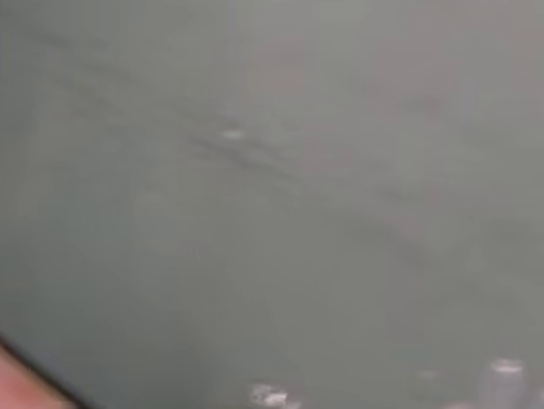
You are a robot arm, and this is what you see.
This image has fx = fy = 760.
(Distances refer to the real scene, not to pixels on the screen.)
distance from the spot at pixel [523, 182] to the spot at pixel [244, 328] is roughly 14in
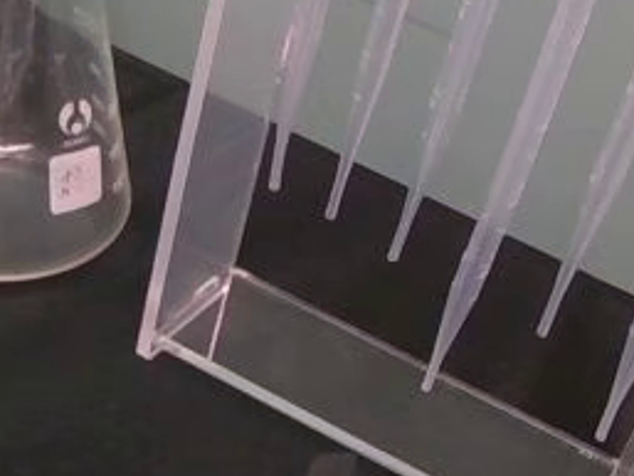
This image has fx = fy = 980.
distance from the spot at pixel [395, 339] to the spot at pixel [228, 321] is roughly 2in
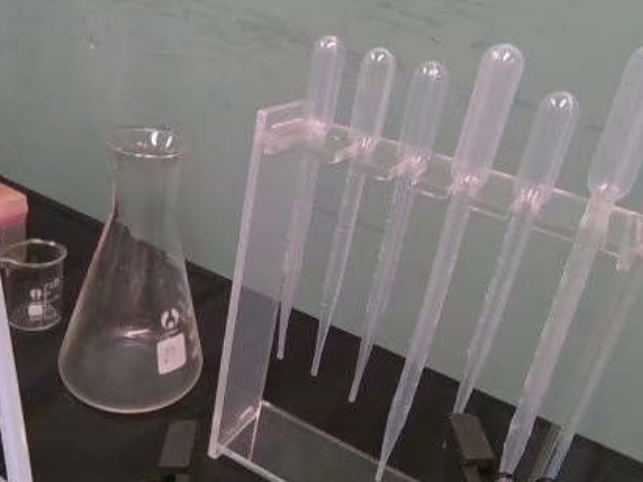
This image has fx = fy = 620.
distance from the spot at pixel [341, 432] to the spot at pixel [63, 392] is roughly 6in
